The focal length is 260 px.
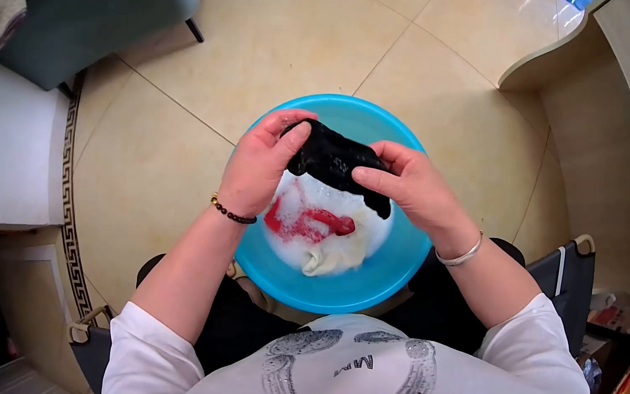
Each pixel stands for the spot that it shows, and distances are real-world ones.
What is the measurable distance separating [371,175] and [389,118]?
21.3 centimetres

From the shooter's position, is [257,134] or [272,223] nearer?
[257,134]

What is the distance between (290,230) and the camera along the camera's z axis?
0.499 metres

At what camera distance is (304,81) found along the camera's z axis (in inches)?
31.03

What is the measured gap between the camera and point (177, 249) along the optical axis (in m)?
0.233

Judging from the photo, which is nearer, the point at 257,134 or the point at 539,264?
the point at 257,134

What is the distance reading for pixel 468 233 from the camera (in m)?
0.231

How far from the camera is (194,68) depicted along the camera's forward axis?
780 mm

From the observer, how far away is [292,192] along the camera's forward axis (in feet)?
1.688

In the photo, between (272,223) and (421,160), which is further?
(272,223)

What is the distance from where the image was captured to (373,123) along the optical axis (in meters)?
0.417

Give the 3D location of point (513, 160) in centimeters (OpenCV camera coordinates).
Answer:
(73.9, -12.9, 74.6)

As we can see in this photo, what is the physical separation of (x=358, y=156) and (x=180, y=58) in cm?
90.5

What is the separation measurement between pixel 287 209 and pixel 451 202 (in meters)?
0.338

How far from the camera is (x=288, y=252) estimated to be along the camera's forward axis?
0.496m

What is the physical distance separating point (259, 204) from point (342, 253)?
0.978 ft

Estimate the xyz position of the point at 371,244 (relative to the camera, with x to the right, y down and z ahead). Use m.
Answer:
(0.116, 0.097, 0.514)

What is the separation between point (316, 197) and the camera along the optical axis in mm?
516

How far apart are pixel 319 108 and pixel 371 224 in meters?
0.253

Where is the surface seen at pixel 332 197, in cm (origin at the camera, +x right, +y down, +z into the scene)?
(3.5, 0.0, 51.4)

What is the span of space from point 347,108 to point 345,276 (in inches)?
12.26
